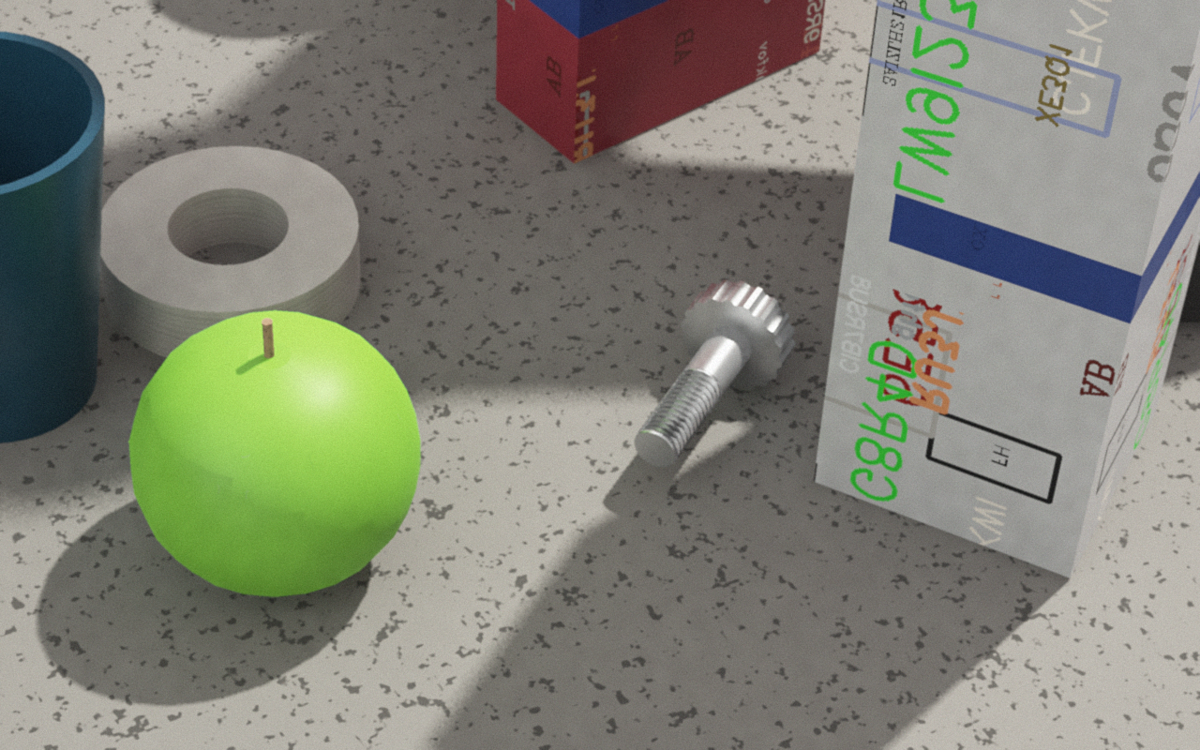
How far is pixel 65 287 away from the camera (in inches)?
24.43

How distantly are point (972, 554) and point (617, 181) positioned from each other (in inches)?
6.56

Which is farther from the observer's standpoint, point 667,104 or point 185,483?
point 667,104

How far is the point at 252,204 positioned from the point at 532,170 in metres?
0.085

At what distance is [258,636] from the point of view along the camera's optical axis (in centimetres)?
60.5

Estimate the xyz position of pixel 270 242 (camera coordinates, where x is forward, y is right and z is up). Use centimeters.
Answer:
(70.5, -9.0, 3.6)

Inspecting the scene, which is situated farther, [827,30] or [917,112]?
[827,30]

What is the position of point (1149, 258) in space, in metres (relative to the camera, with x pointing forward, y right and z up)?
(0.564, 0.120, 0.025)

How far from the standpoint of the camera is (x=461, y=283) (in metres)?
0.700

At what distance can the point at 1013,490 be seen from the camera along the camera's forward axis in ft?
2.027

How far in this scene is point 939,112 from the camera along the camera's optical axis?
0.560 metres

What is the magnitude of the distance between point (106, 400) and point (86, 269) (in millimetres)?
47

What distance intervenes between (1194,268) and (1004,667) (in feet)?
0.451

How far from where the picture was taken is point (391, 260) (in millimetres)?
706

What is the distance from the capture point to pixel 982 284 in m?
0.584

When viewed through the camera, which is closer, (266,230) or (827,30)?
(266,230)

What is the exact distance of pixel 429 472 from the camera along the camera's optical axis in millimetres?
646
